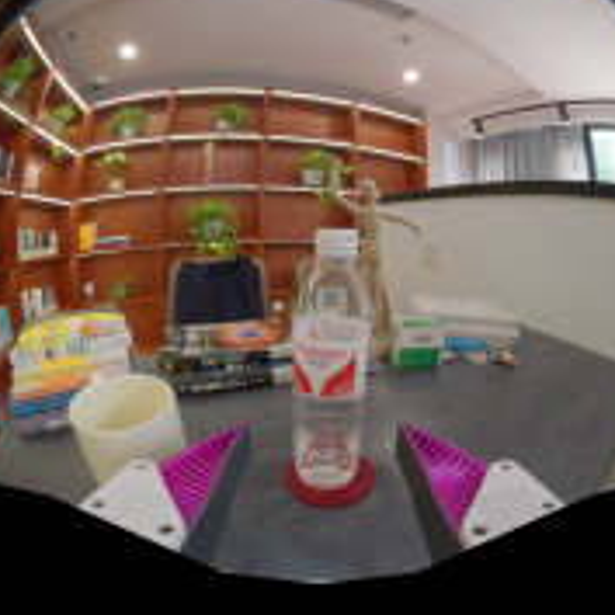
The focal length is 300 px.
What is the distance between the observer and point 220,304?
1.04 m

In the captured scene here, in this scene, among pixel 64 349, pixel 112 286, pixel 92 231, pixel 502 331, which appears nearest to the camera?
pixel 64 349

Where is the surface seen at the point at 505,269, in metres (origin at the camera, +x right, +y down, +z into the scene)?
(0.594, -0.116, 0.770)

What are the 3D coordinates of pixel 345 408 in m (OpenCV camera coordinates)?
(0.028, 0.075, 0.216)

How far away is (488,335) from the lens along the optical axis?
53.9 cm

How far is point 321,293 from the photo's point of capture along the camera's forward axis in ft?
0.68

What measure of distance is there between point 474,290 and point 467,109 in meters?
2.55

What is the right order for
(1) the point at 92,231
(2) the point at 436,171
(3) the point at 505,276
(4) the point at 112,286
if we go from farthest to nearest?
(2) the point at 436,171 → (4) the point at 112,286 → (1) the point at 92,231 → (3) the point at 505,276

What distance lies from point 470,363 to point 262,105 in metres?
2.57

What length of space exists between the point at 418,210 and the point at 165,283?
195.1 centimetres

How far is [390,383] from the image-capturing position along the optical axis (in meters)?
0.45

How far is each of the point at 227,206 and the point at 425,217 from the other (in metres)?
1.50

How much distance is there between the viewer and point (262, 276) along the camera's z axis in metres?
1.04

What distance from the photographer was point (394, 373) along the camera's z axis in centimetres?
48.4

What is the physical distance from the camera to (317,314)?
0.672 ft

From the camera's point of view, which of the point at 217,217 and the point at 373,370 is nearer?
the point at 373,370

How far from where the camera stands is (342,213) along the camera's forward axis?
2.59m

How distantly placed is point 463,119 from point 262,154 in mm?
2079

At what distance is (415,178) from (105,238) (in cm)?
291.1

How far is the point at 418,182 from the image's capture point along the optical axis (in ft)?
8.73

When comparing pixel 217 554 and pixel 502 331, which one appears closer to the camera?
pixel 217 554

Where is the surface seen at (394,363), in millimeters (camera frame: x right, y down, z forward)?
(153, 99, 519)
